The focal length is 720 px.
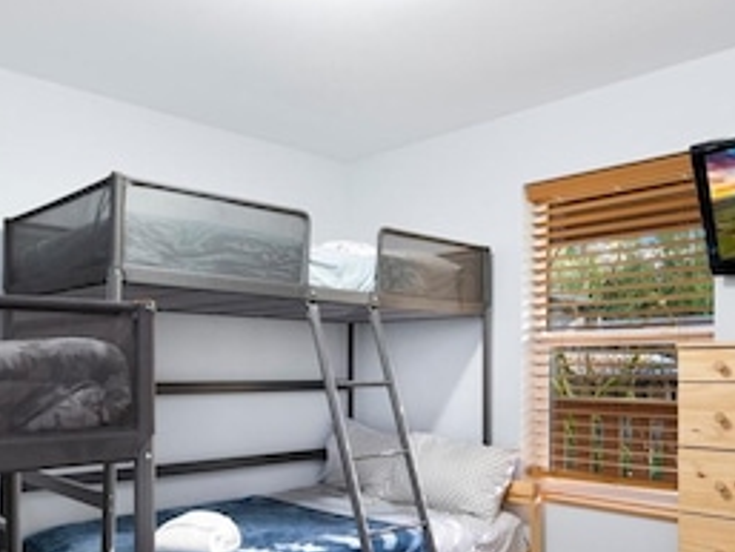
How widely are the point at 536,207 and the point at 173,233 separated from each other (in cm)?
182

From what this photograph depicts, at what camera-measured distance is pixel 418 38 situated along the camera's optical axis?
9.08 feet

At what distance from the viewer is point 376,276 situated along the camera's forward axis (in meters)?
3.06

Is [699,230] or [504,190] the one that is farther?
[504,190]

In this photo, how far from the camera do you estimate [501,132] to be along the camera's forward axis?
3.64m

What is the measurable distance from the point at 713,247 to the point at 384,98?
5.01 feet

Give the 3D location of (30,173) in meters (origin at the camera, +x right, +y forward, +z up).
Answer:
(-1.40, 3.05, 0.40)

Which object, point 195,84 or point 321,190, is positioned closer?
point 195,84

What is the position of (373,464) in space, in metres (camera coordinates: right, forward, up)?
(0.03, 3.55, -0.98)

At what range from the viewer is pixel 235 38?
2.75m

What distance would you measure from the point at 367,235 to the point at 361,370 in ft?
2.60

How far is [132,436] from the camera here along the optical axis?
1331 mm

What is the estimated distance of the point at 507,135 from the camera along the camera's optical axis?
3.61 metres

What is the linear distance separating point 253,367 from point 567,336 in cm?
156

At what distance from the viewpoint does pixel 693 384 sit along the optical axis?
2.42m

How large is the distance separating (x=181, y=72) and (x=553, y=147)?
1673 mm

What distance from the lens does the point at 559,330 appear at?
11.2ft

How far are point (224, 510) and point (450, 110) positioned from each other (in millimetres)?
2135

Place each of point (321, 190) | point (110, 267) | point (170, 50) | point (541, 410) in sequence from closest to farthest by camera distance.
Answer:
1. point (110, 267)
2. point (170, 50)
3. point (541, 410)
4. point (321, 190)

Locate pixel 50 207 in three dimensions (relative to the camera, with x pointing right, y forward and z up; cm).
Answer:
(-116, 266, 23)

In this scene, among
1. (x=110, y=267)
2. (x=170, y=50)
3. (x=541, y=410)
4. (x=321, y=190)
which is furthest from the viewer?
(x=321, y=190)

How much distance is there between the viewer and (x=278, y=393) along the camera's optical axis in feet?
12.3

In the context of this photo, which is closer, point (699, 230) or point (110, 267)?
point (110, 267)
